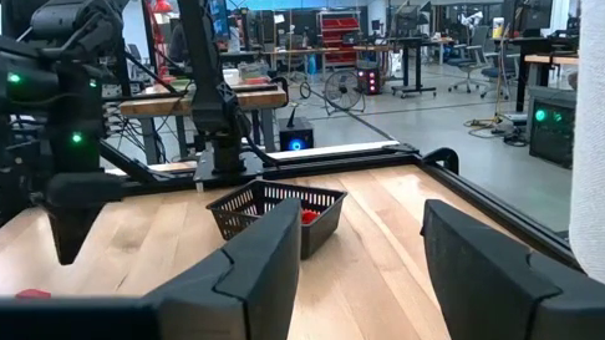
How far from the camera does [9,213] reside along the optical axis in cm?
69.2

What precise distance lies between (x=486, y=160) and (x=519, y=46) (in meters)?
1.057

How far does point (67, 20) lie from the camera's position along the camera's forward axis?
0.430 m

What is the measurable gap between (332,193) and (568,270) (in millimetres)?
503

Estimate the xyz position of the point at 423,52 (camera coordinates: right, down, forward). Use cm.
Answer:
(170.7, -164.3, 551.0)

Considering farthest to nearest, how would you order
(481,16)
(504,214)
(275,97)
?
1. (481,16)
2. (275,97)
3. (504,214)

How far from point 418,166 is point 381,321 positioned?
45.7cm

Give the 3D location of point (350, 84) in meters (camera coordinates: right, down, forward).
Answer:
(0.610, -1.086, 5.045)

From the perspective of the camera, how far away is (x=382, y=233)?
0.540 meters

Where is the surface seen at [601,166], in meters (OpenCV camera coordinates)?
(0.103, -0.001, 0.132)

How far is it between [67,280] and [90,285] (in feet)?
0.121

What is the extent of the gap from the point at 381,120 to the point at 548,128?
75.63 inches

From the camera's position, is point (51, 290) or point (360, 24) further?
point (360, 24)

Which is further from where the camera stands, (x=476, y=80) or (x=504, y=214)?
(x=476, y=80)

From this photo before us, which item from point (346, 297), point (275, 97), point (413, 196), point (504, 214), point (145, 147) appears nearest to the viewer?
point (346, 297)

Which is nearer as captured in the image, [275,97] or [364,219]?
[364,219]

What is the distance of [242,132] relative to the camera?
0.745m

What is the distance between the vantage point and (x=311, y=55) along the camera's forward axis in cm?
480.5

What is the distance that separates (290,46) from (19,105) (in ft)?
14.719

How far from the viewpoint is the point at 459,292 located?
8.3 cm

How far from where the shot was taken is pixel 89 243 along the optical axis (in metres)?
0.581

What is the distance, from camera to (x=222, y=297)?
60 mm

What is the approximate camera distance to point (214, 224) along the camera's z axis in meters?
0.607
